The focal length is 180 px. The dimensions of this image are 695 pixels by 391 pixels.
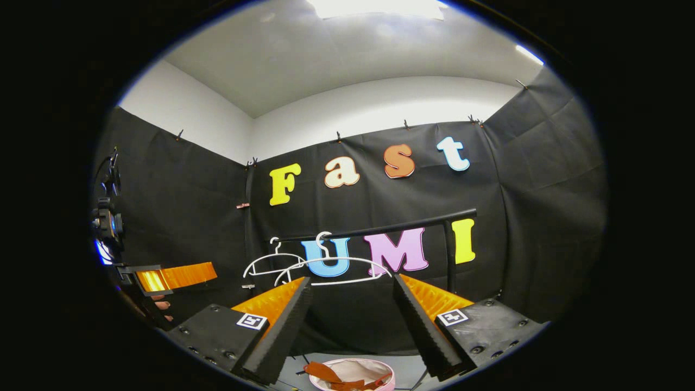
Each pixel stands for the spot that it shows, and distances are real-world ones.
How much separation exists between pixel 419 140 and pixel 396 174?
34.7 centimetres

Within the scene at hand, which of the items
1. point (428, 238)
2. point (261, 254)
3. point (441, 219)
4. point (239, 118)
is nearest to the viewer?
point (441, 219)

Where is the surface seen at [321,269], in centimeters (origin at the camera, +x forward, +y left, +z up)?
(97.8, 16.7, -48.2)

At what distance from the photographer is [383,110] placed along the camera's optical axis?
5.141ft

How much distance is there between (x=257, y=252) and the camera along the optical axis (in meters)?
1.084

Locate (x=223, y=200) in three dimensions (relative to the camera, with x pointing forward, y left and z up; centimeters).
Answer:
(102.9, 91.5, -0.4)

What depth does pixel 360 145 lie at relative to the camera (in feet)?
3.770

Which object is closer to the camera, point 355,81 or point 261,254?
point 261,254

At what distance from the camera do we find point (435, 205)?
0.933 metres

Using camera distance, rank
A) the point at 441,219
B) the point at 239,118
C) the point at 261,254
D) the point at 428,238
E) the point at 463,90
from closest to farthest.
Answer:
1. the point at 441,219
2. the point at 428,238
3. the point at 261,254
4. the point at 463,90
5. the point at 239,118

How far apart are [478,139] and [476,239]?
32.09 inches

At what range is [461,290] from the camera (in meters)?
0.741

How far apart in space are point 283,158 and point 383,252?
1.043m

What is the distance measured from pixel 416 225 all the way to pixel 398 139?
94.7cm

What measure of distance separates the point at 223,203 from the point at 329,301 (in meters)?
1.050

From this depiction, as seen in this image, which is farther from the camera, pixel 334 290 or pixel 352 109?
pixel 352 109

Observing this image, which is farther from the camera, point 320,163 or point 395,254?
point 320,163

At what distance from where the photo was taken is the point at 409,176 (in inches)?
39.85

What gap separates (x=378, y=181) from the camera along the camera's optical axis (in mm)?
1049

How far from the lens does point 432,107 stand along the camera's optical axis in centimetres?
145.6

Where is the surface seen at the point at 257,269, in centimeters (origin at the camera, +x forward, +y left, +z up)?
(103.2, 65.5, -56.5)

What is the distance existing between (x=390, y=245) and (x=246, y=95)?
2.550m

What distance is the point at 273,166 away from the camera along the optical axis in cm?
125.2
